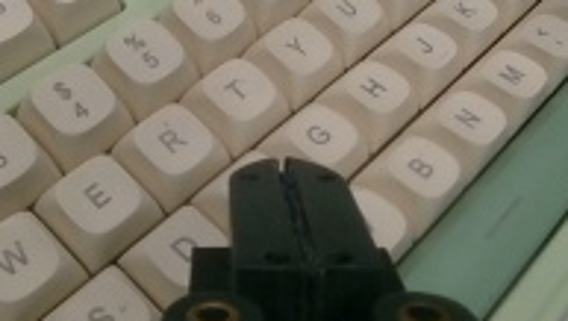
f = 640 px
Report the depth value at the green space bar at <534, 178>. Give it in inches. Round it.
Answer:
5 in
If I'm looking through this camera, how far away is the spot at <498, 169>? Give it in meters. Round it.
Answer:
0.14 m
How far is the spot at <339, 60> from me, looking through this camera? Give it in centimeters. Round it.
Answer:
15 cm
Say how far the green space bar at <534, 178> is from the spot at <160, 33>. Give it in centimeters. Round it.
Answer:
8 cm
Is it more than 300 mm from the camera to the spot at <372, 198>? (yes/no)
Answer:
no
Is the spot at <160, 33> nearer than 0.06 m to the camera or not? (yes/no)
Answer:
no
